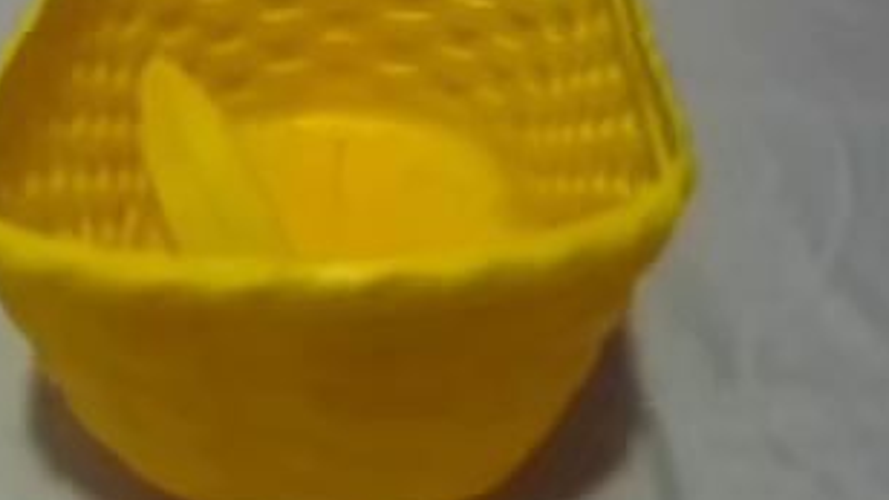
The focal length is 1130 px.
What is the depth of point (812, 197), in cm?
42.6
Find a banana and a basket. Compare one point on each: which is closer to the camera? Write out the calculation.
Banana: pixel (209, 163), depth ~ 33.4 cm
Basket: pixel (356, 380), depth ~ 24.1 cm
Depths: 24.1 < 33.4
Closer: basket
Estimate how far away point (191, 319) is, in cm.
21.9
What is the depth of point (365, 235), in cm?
38.0
